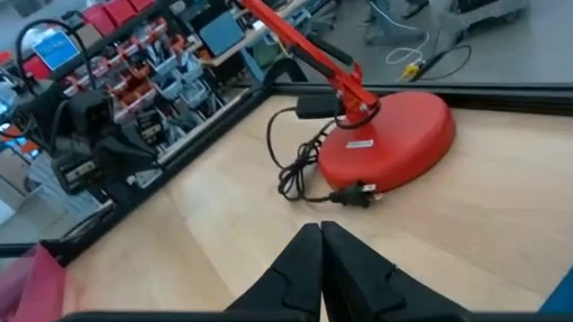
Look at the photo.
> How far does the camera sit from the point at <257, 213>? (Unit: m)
Looks like 0.442 m.
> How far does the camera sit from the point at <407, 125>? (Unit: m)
Looks like 0.365 m.
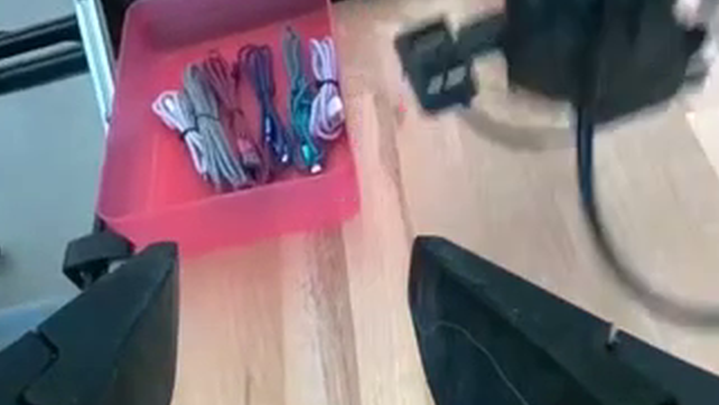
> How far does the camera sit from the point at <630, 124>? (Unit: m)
Looks like 0.525 m.
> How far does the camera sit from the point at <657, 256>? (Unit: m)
Looks like 0.465 m.
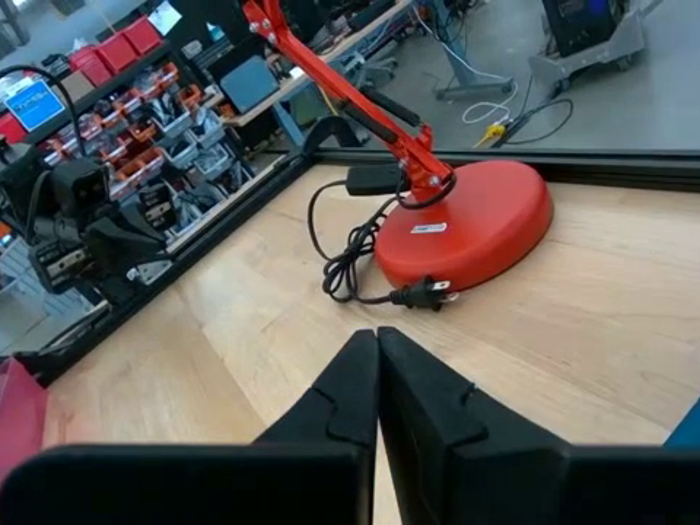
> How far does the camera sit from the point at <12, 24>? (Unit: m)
Looks like 3.782 m.
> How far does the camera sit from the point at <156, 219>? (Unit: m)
Looks like 0.577 m.
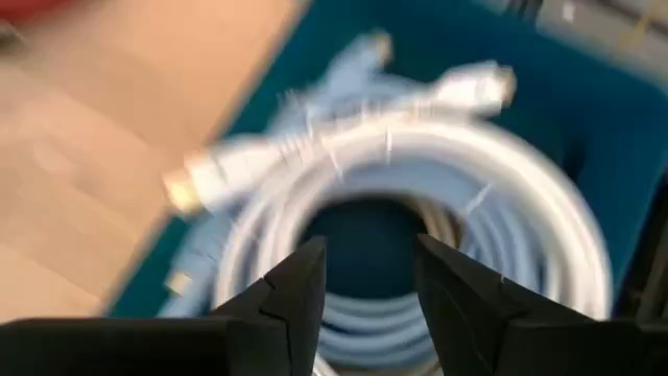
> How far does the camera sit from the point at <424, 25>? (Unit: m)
Looks like 0.210 m.
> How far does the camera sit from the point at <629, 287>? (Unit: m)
Looks like 0.185 m.
